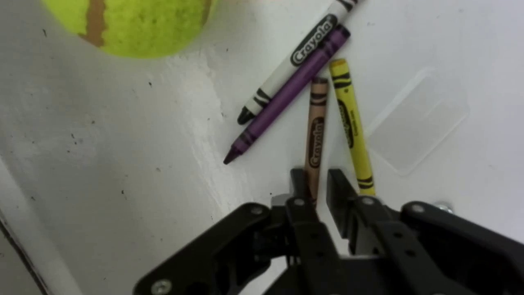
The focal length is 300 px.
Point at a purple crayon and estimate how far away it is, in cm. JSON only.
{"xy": [337, 37], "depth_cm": 14.1}
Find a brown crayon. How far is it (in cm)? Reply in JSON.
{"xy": [319, 82], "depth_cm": 14.9}
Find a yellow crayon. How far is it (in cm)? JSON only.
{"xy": [339, 68], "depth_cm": 14.7}
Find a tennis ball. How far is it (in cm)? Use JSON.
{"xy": [142, 29], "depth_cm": 9.7}
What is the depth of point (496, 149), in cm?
16.8
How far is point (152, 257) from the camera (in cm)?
18.6
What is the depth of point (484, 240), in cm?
10.0
